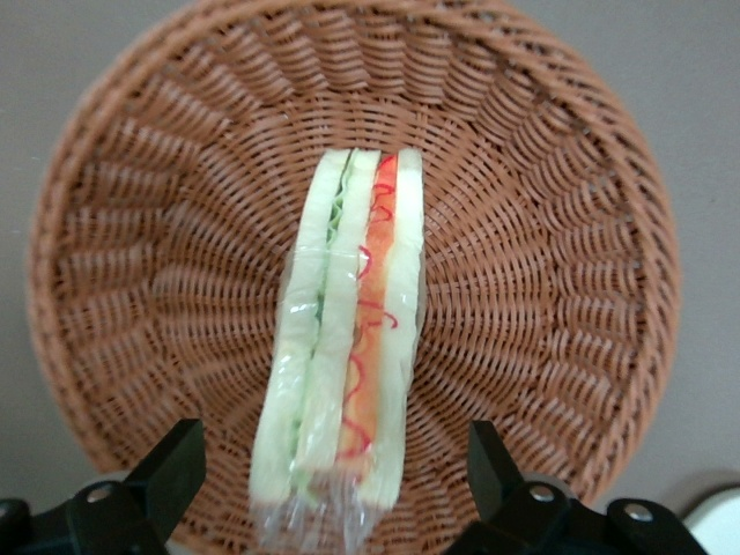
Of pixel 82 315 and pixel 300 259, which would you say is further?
pixel 82 315

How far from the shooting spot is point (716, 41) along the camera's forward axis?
0.736ft

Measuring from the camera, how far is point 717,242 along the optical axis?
24.4cm

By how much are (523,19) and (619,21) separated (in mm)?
87

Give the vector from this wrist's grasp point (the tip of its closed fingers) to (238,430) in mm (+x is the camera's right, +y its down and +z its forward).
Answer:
(-66, 33, 95)

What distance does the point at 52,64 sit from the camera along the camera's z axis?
23.6 centimetres

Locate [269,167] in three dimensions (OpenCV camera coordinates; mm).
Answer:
(-53, -60, 231)

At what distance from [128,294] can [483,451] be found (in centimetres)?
20.1

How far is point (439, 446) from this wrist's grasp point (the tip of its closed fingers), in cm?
11.5

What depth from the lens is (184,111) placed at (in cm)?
20.5

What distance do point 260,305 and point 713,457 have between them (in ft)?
0.929

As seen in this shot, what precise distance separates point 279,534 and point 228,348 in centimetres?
13.1

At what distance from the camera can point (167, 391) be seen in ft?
0.824

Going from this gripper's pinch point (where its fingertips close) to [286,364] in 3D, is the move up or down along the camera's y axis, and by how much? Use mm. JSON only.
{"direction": "up", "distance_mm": 26}

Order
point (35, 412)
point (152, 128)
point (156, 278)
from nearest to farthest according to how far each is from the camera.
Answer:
point (152, 128)
point (156, 278)
point (35, 412)

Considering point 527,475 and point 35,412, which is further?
point 35,412

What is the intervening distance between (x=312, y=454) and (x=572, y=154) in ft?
0.531

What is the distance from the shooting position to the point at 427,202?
22.9 cm

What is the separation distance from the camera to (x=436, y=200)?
9.06 inches

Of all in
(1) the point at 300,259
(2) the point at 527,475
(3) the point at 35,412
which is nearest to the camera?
(1) the point at 300,259

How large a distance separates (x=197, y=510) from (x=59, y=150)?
0.188 metres

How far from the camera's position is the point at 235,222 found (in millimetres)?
237

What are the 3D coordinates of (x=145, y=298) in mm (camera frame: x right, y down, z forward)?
(-125, 8, 245)

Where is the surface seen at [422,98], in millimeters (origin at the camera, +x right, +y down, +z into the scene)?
(24, -90, 217)

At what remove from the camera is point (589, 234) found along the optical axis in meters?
0.210

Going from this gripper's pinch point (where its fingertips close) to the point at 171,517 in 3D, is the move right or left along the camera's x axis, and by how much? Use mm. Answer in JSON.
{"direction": "left", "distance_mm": 44}
